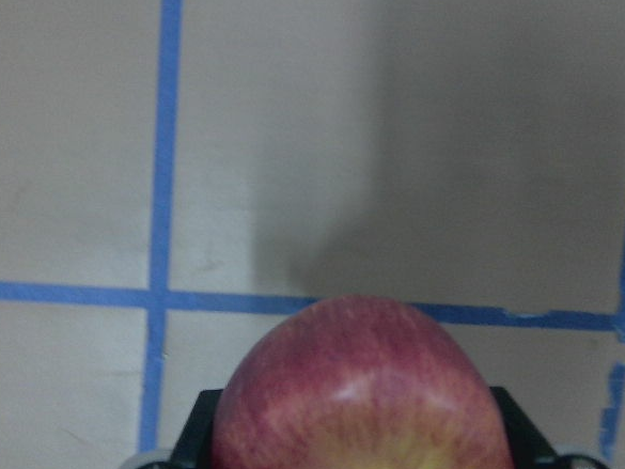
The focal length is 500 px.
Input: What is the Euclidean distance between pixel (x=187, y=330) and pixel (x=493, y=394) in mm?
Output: 160
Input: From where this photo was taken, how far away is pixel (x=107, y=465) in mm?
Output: 258
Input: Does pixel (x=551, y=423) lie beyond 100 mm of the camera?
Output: yes
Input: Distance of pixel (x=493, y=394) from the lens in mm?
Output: 141
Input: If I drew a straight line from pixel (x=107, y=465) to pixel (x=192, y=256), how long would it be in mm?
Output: 119
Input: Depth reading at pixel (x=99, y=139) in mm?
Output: 241
